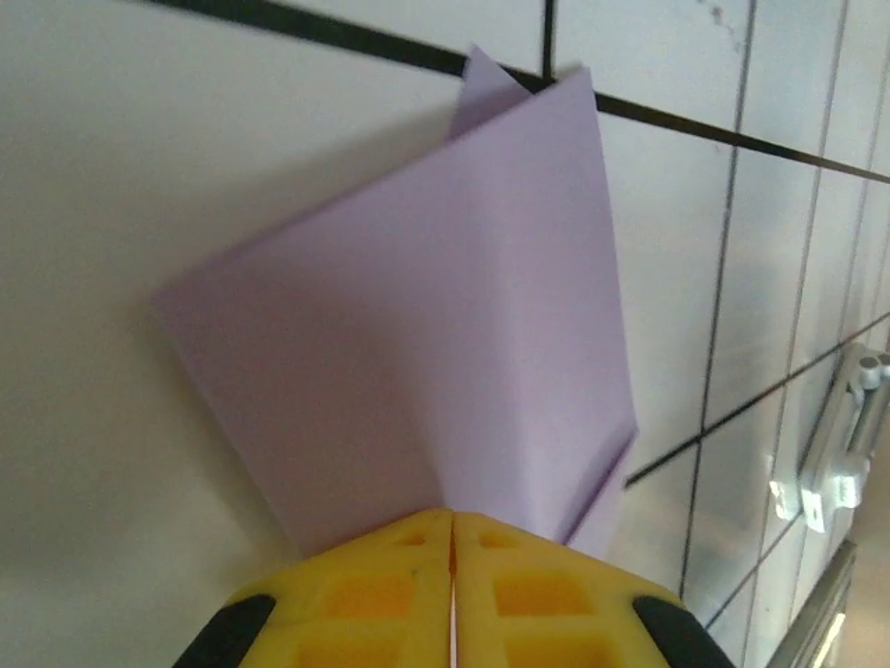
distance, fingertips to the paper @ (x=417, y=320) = 37 mm
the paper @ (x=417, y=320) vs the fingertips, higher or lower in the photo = higher
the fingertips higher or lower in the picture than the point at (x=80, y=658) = higher
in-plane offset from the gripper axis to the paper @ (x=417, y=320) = left 6 mm, up 34 mm
